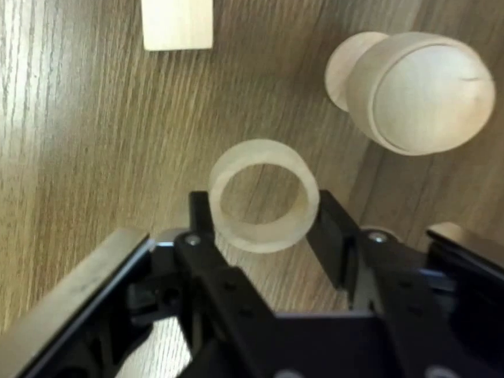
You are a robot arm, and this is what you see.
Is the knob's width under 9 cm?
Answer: yes
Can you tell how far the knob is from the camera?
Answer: Somewhere near 14.7 cm.
